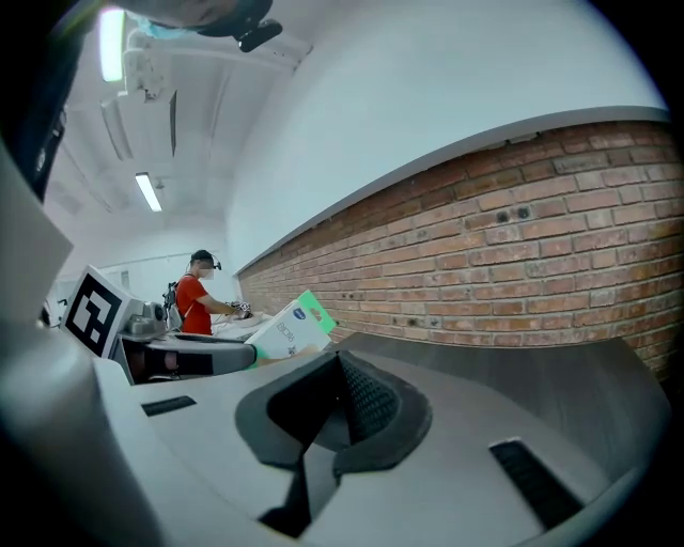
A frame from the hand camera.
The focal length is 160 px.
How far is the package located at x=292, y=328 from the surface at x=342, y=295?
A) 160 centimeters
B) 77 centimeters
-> B
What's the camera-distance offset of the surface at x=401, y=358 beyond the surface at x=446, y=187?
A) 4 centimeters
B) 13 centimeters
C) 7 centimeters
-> C
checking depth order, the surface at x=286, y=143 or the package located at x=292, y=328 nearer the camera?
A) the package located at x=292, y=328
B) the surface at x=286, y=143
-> A
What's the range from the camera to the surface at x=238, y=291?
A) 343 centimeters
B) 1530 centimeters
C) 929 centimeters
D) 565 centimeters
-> A
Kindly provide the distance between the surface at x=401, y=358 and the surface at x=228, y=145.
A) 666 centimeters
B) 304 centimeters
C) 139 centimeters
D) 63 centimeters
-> B
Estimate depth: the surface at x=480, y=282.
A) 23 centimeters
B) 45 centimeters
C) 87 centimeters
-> B
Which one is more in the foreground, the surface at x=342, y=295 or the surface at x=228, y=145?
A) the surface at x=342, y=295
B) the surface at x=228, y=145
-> A
